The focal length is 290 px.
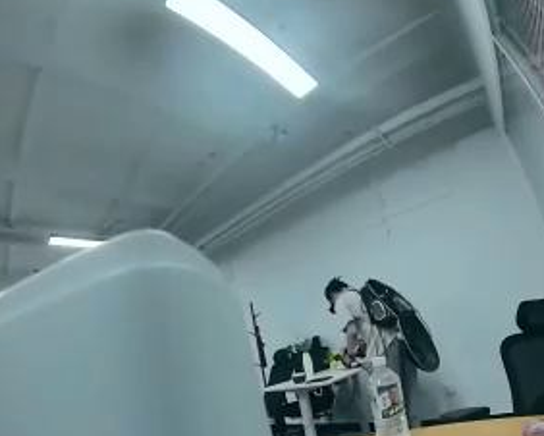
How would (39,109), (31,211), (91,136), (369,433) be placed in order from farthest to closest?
(31,211) → (91,136) → (39,109) → (369,433)

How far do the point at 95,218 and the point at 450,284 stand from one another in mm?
4990

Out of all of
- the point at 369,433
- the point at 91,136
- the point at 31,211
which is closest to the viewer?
the point at 369,433

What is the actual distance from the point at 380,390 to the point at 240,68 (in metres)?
3.173

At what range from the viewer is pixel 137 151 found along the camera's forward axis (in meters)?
3.635

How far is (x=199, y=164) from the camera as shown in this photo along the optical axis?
13.500ft

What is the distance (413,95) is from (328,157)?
47.78 inches

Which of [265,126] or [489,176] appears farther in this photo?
[265,126]

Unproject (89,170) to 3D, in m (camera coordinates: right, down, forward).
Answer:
(-2.338, -0.737, 3.630)

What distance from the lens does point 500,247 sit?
2200mm

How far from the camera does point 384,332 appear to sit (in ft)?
6.291

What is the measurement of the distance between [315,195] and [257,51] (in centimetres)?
209.2

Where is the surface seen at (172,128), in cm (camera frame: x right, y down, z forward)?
(-113.8, -108.5, 348.2)

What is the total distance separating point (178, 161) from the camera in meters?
3.953

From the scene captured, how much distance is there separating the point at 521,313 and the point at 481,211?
177.4cm

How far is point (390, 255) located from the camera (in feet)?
9.578

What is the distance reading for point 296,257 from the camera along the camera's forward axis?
3739mm

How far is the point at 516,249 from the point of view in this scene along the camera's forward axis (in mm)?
2098

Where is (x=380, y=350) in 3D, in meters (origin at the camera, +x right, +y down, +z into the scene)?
(0.814, 0.925, 1.893)

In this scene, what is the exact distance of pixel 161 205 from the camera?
4656 millimetres

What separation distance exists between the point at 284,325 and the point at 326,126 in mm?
2462

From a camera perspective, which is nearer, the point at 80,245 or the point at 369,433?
the point at 369,433

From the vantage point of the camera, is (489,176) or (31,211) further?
(31,211)
